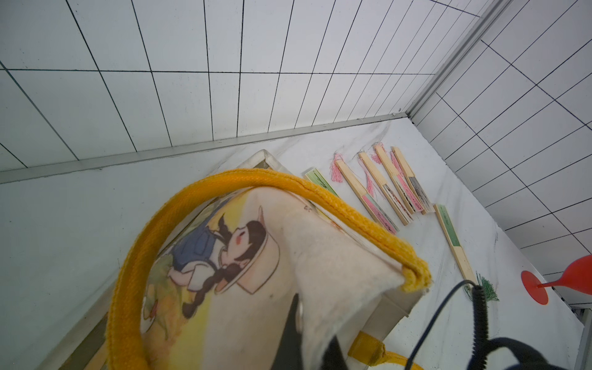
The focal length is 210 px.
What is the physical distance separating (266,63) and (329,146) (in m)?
0.238

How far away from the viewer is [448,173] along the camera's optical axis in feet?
2.162

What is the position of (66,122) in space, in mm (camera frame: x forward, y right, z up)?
(292, -337, 84)

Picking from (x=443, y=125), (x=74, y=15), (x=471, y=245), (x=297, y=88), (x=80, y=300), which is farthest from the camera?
(x=443, y=125)

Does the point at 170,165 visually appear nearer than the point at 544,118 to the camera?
Yes

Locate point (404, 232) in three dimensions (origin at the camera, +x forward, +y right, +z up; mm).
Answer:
(475, 224, -99)

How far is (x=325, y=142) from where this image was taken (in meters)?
0.541

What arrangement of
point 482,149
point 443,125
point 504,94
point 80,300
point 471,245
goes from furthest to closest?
point 443,125
point 482,149
point 504,94
point 471,245
point 80,300

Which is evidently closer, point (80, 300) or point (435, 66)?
point (80, 300)

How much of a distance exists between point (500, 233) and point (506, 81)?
40.4 cm

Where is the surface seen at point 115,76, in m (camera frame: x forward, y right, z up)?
(0.281, -0.259, 0.139)

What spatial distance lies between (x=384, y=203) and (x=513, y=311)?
36.1 centimetres

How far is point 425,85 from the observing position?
73.4 cm

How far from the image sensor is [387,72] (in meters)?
0.571

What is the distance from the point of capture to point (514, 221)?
0.639 m

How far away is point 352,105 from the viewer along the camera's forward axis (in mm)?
608

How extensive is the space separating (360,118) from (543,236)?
2.004ft

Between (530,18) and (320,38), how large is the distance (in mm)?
576

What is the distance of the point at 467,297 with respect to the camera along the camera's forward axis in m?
0.443

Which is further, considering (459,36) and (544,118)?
(459,36)

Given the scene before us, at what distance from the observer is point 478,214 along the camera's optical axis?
60.1 centimetres

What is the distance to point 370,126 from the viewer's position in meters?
0.648

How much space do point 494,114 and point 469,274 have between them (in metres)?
0.461
